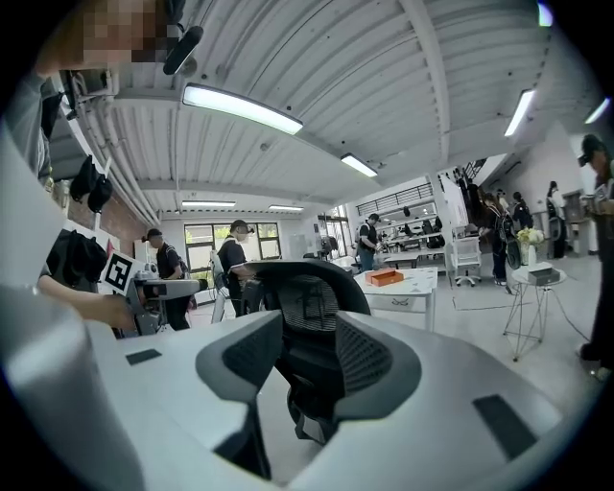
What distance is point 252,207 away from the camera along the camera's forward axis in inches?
186.29

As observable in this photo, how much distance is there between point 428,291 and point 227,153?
2.981 m

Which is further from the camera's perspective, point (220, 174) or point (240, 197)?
point (240, 197)

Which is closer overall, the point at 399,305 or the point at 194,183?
the point at 399,305

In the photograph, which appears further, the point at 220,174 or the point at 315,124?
the point at 220,174

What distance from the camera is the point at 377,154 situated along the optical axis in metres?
2.654

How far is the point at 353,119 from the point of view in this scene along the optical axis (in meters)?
1.668

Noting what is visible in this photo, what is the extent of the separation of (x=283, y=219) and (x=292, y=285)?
17.606ft

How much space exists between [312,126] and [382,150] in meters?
1.623

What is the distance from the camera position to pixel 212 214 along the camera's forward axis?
4226 mm

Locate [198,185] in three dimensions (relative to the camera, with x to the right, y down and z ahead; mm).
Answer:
(-2271, -1174, 2467)

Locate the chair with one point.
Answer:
(307,307)

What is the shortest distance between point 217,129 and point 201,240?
3.913 m

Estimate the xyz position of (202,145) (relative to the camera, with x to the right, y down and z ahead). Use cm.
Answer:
(-153.3, -142.0, 160.5)

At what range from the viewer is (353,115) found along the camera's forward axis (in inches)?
62.65

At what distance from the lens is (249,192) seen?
3296 millimetres

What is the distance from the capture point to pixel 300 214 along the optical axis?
5434 mm

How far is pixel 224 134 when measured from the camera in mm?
1563
